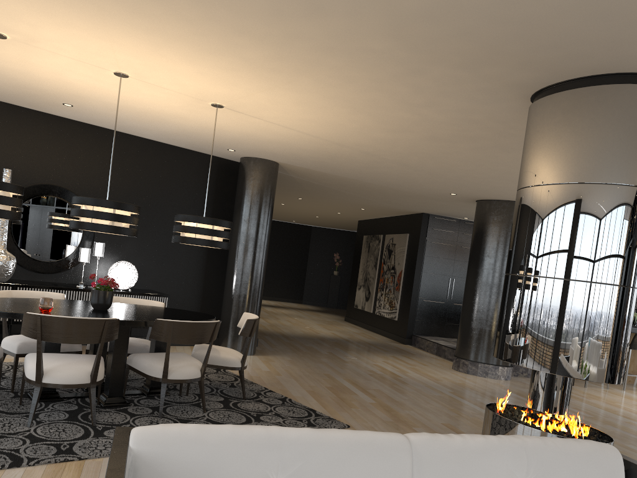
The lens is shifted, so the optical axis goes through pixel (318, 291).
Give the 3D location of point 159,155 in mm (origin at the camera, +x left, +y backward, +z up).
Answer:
(2111, -7293, 1810)

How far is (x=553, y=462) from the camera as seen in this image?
6.96ft

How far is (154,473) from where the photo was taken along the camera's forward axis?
1.67m

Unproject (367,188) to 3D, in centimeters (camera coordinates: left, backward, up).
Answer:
(-81, -903, 169)

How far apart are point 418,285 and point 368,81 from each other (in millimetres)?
7668

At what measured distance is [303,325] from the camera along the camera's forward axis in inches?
493

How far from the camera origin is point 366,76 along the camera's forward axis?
3860 millimetres

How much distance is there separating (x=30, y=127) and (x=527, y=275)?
5.69m

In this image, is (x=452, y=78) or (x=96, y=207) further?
(x=96, y=207)

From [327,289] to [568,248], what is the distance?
51.9 ft

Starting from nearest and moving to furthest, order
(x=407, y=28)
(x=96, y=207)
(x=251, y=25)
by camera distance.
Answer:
1. (x=407, y=28)
2. (x=251, y=25)
3. (x=96, y=207)

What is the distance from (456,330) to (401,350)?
183cm

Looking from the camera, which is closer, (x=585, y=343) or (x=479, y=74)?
(x=585, y=343)

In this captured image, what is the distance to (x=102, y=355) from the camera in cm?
492

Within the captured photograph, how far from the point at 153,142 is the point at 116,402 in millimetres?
3981

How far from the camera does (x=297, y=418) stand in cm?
483

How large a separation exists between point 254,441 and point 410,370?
667 cm

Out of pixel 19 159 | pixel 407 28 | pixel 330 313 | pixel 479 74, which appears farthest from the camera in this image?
pixel 330 313

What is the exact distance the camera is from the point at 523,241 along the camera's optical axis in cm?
367

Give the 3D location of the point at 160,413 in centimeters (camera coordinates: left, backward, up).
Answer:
(125, -435, -96)

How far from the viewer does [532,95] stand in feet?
12.5

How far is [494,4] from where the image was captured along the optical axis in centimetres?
266
